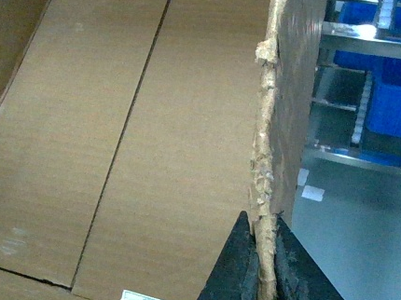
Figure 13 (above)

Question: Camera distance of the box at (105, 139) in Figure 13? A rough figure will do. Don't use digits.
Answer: thirty-three centimetres

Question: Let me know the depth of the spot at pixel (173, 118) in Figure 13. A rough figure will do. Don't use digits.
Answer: thirty-two centimetres

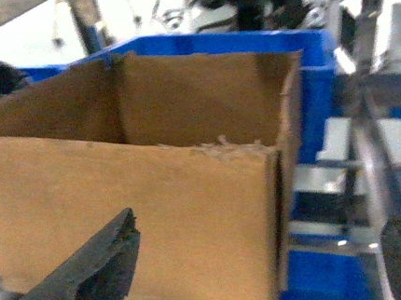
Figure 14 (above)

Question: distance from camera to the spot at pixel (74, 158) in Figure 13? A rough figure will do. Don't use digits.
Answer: thirty-three centimetres

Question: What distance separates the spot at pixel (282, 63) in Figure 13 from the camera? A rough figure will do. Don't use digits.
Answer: ten centimetres

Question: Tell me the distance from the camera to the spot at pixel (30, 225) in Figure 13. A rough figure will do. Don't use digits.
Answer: thirty-two centimetres

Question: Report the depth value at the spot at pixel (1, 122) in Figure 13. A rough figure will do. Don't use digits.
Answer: thirty-six centimetres

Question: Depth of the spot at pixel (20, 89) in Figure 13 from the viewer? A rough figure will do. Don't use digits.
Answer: thirty-seven centimetres

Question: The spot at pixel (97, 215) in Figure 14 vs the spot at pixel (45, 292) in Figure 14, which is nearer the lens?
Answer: the spot at pixel (45, 292) in Figure 14

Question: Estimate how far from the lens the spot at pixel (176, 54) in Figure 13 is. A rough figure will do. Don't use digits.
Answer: thirty-five centimetres

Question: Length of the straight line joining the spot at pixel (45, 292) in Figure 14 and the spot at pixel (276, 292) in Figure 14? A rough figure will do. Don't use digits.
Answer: twenty-eight centimetres

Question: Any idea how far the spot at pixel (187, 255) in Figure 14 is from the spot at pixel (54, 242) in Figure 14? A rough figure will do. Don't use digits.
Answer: fourteen centimetres

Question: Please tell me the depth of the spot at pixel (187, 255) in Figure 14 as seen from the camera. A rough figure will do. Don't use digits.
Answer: thirty-two centimetres

